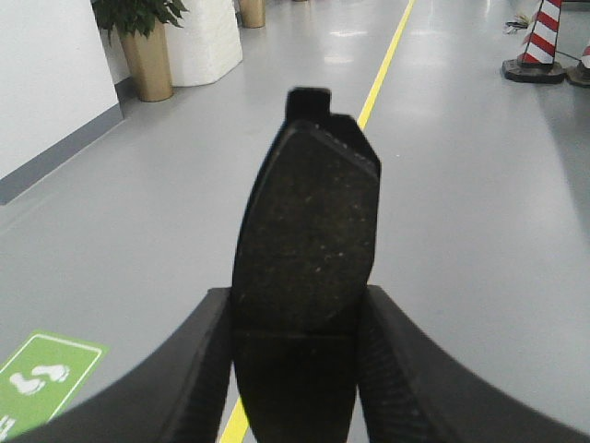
The estimated depth of the point at (76, 114) from the camera is 8.3 ft.
The estimated depth of the point at (135, 184) from the camera is 7.4 ft.
The estimated depth of the point at (361, 81) from the camera is 10.8 ft.
The estimated depth of the point at (144, 142) from the camera is 8.7 ft.
